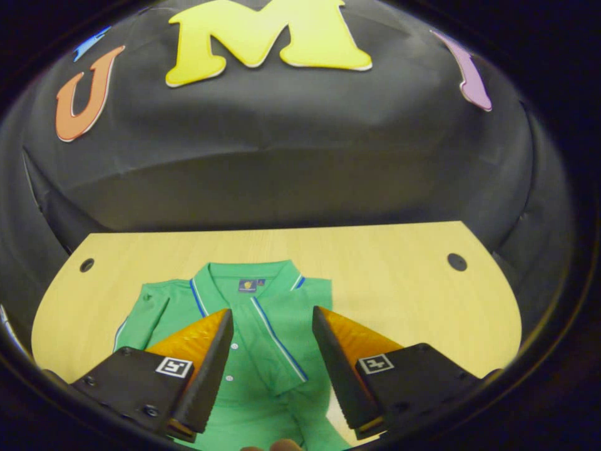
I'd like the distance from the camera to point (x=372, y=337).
Roughly 9.6cm
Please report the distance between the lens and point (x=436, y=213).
Roughly 45.0cm
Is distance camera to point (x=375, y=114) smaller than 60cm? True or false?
True
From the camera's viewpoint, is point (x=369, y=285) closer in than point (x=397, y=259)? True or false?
True
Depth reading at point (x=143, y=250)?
Roughly 35.3cm
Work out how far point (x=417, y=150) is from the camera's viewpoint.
Roughly 33.6cm
